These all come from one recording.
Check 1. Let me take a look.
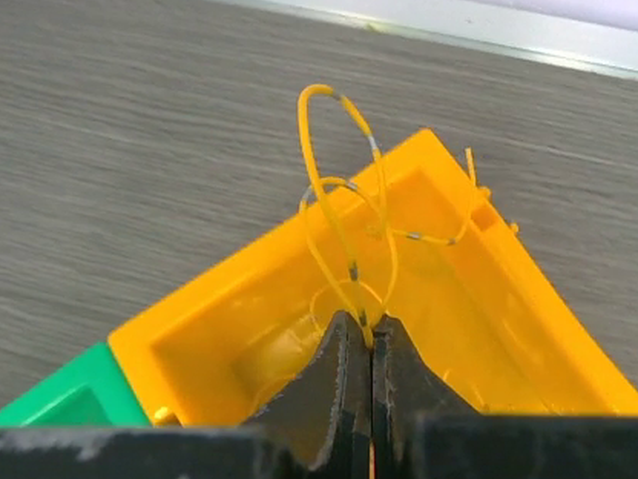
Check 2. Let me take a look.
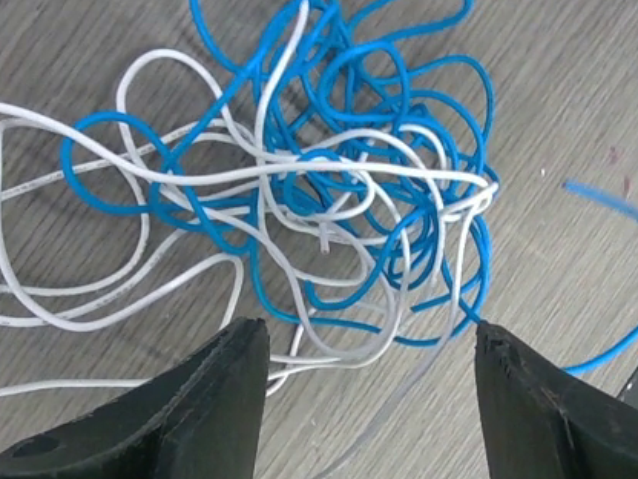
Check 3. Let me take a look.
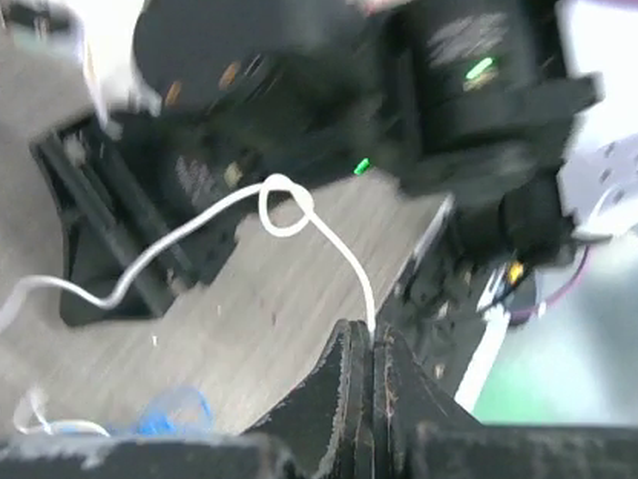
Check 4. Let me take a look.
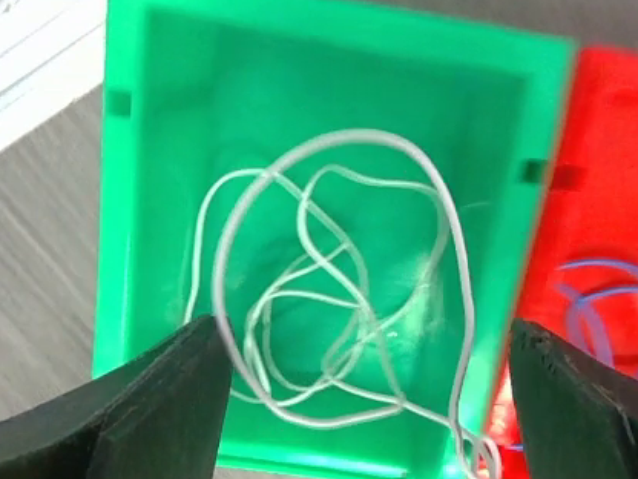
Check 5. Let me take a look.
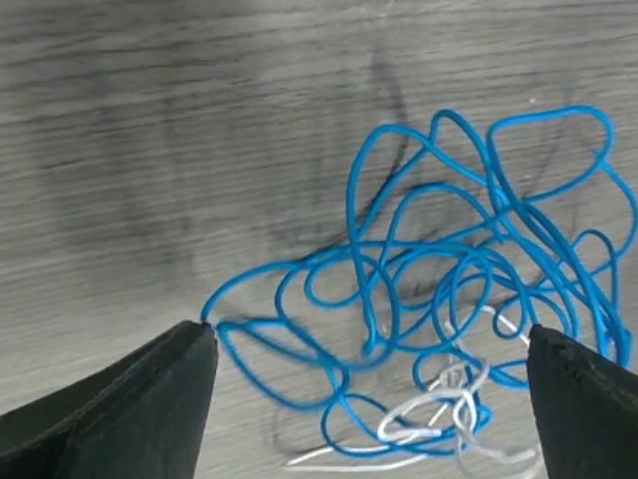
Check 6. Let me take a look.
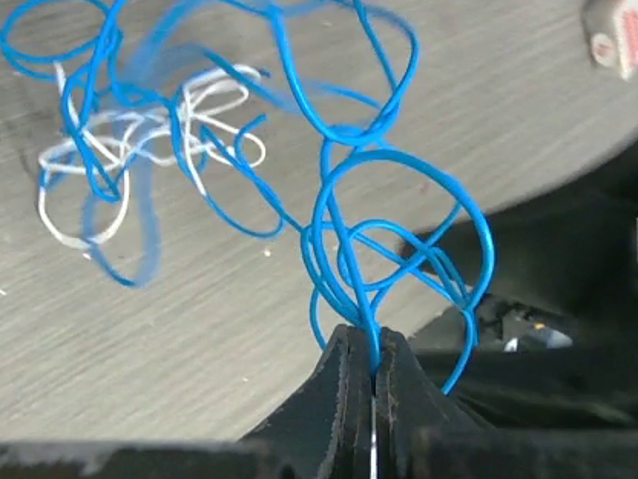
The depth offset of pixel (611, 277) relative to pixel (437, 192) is -0.194 m.
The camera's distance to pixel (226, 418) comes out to 0.354 m.
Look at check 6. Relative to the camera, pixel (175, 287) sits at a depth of 0.303 m.
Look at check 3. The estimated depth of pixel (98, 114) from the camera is 0.285 m.
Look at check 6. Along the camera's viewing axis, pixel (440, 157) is 0.398 m out.
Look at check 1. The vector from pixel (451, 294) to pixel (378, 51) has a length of 0.122 m.
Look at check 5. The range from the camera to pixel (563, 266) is 0.212 m.
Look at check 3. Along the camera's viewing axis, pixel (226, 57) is 0.196 m out.
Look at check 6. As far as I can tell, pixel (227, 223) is 0.310 m from the camera.
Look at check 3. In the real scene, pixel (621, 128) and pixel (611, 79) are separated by 0.032 m, point to point.
